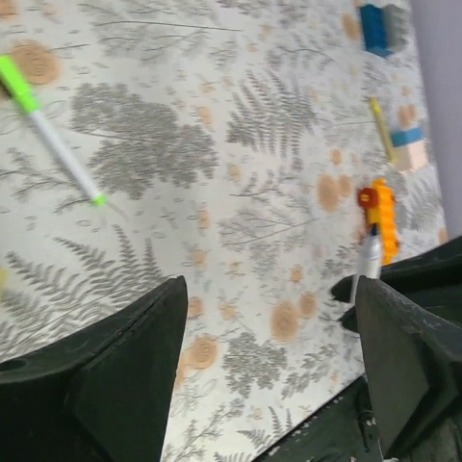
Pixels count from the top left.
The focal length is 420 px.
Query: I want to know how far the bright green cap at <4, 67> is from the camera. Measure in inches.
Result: 9.8
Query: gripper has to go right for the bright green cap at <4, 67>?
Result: no
